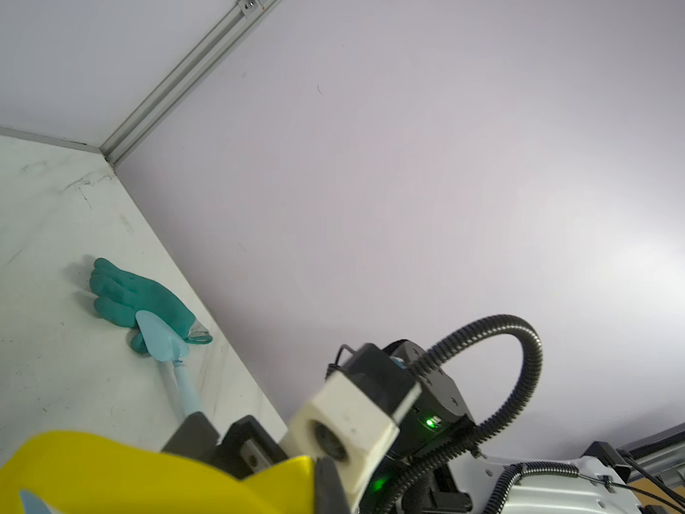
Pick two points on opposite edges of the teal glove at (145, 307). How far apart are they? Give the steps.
True size ≈ 20.2 cm
Edges: (89, 282), (211, 337)
Size in pixels = √((211 - 89)² + (337 - 282)²) = 134 px
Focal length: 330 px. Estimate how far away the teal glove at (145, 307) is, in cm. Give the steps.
Distance = focal length · true size / size in pixels = 330 · 20.2 / 134 = 49.7 cm
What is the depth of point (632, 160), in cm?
53.8
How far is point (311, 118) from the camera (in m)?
0.60
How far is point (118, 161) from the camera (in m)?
0.67
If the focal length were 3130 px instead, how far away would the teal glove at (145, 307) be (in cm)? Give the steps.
Distance = focal length · true size / size in pixels = 3130 · 20.2 / 134 = 471.8 cm
